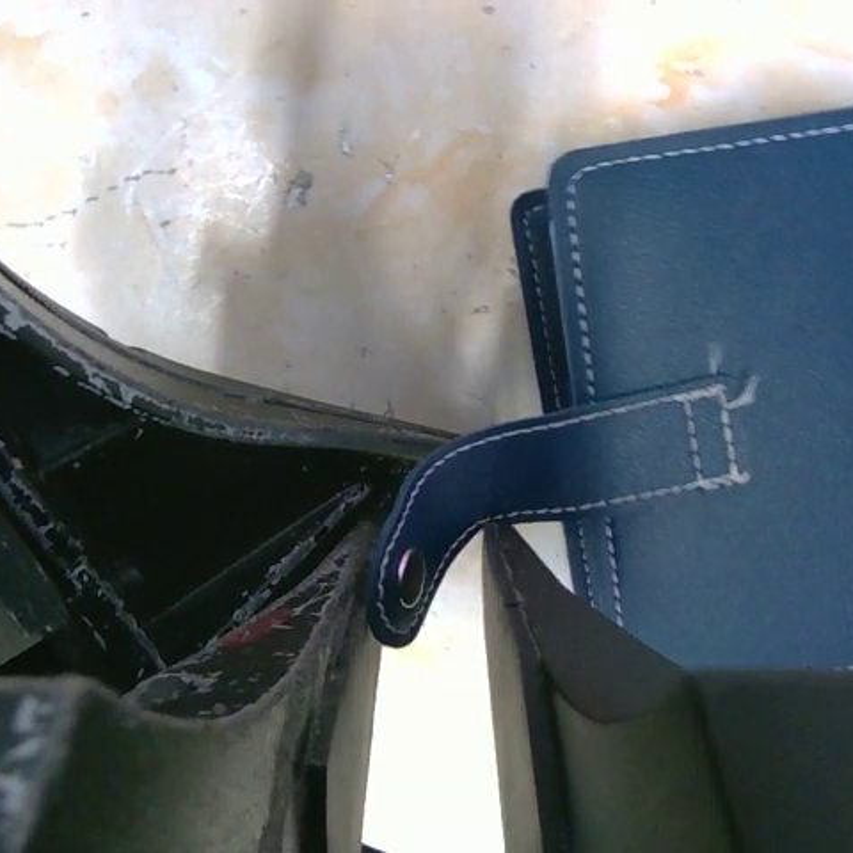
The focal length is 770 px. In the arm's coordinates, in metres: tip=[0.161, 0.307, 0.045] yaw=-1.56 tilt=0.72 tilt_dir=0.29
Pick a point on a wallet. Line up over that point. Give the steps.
Wallet: pixel (736, 454)
Where the gripper would land: (436, 537)
Error right in the image ~ 0.054 m
Error up in the image ~ 0.018 m
Image right, in the arm's axes = (cos(yaw), sin(yaw)) = (cos(-1.56), sin(-1.56)) = (0.011, -1.000)
Image up, in the arm's axes = (-sin(yaw), cos(yaw)) = (1.000, 0.011)
Move = error right * image right + error up * image up = 0.054 * (0.011, -1.000) + 0.018 * (1.000, 0.011) = (0.019, -0.054) m
Goal = tip + move = (0.161, 0.307) + (0.019, -0.054) = (0.180, 0.253) m
Distance to move = sqrt(0.019**2 + (-0.054)**2) = 0.057 m
Lined up before moving (within 0.02 m)? 0.057 >= 0.02, so no
